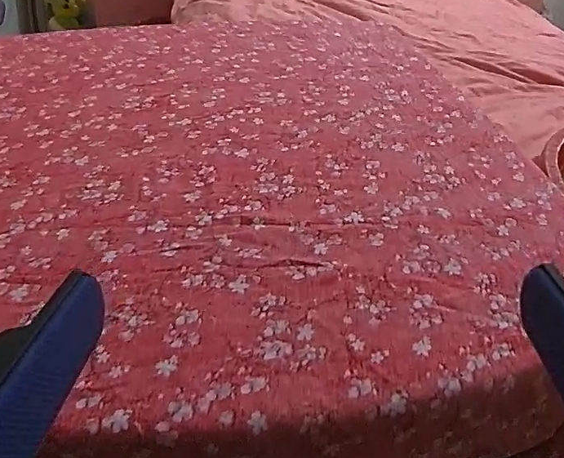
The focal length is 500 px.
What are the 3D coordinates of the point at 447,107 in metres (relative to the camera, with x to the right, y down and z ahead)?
(0.168, -0.120, 0.482)

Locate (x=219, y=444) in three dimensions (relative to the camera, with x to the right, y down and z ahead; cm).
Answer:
(-3.0, 10.3, 22.3)

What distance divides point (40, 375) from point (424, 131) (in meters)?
0.415

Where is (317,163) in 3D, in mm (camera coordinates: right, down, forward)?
(28, -52, 397)

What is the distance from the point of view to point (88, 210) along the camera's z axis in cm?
33.8

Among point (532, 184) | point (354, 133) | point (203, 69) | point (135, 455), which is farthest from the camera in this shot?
point (203, 69)

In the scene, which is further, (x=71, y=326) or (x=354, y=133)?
(x=354, y=133)

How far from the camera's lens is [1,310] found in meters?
0.260

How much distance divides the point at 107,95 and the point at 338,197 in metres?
0.275

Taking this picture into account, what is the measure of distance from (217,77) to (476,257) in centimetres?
33.8

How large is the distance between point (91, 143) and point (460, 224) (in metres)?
0.305

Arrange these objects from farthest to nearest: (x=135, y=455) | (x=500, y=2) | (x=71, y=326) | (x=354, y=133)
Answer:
1. (x=500, y=2)
2. (x=354, y=133)
3. (x=135, y=455)
4. (x=71, y=326)

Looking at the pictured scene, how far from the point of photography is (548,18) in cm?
283.9

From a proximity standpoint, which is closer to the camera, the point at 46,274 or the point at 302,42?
the point at 46,274

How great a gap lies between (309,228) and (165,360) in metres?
0.135

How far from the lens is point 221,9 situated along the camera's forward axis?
158.5 cm

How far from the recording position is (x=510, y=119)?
96.5 cm

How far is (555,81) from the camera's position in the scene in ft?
3.978

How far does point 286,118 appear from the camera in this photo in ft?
1.478

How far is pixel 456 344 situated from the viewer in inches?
10.26

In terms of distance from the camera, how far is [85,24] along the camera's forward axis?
7.390ft

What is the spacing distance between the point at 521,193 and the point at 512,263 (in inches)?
3.46

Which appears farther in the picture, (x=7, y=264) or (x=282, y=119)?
(x=282, y=119)
